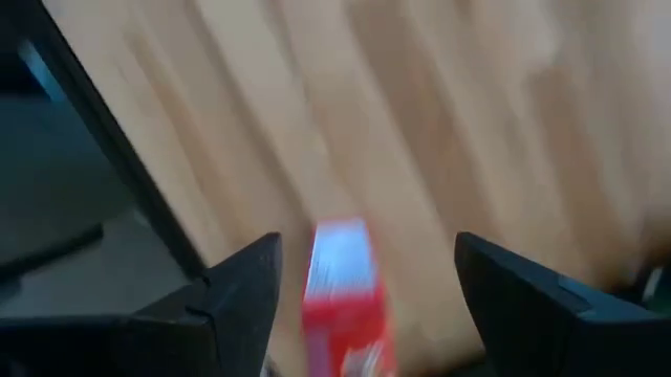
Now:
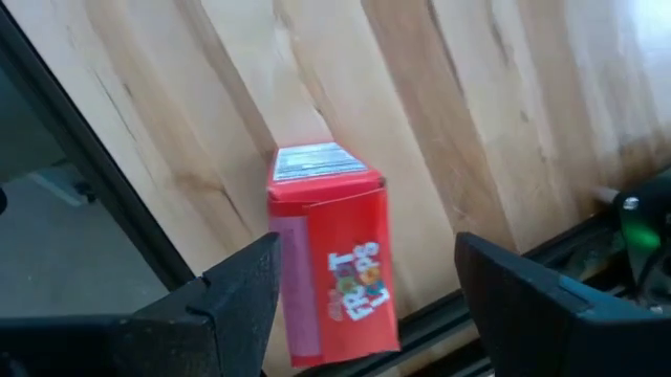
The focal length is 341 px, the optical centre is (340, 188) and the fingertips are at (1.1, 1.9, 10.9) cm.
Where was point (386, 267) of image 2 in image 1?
[389, 357]
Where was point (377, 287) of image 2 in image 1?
[383, 373]
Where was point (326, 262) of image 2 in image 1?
[340, 357]
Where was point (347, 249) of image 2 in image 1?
[360, 346]
